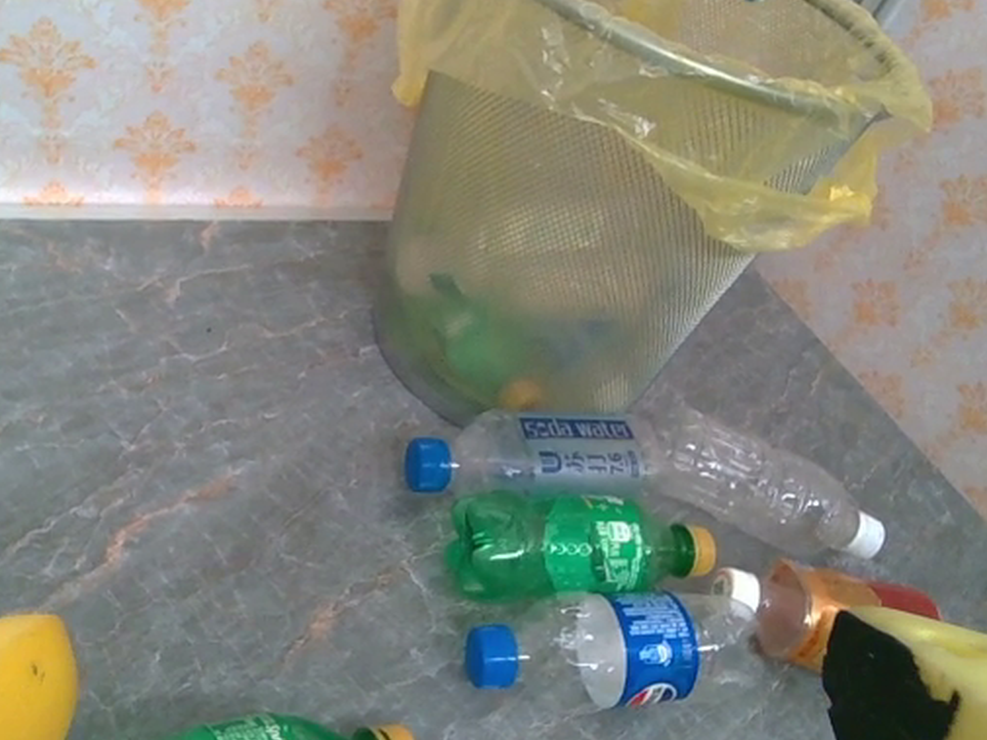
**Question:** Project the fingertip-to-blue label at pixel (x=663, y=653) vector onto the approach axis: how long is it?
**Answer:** 215 mm

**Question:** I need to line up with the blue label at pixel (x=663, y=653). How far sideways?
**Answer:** right: 110 mm

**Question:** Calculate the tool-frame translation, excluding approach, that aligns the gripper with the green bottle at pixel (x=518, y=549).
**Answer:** right: 40 mm / down: 194 mm

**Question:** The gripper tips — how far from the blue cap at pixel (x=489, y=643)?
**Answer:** 304 mm

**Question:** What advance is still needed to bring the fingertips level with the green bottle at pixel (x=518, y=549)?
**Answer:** 257 mm

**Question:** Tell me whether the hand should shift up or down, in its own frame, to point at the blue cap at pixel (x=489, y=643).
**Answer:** down

